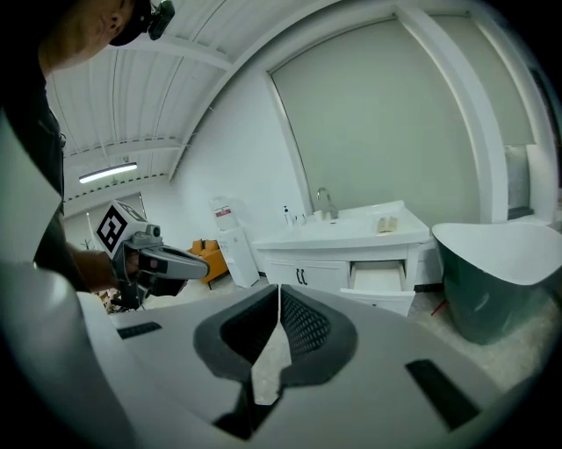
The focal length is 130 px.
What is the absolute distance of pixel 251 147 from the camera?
1326 millimetres

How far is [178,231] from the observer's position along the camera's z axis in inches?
133.24

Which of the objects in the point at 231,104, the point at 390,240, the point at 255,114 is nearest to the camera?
the point at 390,240

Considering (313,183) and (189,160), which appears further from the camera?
(189,160)

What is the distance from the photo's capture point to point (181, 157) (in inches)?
101.10

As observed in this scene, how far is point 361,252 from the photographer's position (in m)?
0.57

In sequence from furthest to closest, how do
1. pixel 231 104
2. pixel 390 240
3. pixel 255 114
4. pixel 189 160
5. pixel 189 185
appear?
pixel 189 185 > pixel 189 160 > pixel 231 104 > pixel 255 114 > pixel 390 240

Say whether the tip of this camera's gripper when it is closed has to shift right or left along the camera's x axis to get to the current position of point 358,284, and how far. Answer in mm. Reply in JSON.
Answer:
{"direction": "right", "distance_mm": 394}

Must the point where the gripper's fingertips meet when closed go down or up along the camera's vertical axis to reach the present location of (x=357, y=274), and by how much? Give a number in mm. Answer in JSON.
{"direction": "down", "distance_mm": 231}

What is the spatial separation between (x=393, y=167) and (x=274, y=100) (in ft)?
4.18

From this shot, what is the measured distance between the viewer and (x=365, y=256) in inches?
22.07

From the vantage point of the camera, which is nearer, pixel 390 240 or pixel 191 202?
pixel 390 240

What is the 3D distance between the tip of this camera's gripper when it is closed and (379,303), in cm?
57.6

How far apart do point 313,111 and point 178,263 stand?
1.44 meters

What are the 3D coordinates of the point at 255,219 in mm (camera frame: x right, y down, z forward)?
(-317, -27, 1606)

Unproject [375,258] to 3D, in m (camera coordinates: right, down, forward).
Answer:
(0.440, 0.172, 0.535)

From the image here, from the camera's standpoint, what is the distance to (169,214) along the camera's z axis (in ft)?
10.61

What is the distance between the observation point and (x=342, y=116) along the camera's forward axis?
88.8 cm

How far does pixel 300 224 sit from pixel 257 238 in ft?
2.47

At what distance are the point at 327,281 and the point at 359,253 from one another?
27.3 centimetres

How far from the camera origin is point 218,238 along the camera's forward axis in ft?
5.58

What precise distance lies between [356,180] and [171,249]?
4.033 ft

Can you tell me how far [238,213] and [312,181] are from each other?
108.1cm

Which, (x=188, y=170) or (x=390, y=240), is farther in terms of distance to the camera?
(x=188, y=170)

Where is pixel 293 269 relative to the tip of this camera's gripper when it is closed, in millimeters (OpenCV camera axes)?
(86, 263, 735)

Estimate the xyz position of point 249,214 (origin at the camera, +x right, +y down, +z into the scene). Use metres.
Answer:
(-0.403, -0.094, 1.641)

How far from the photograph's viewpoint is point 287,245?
774 mm
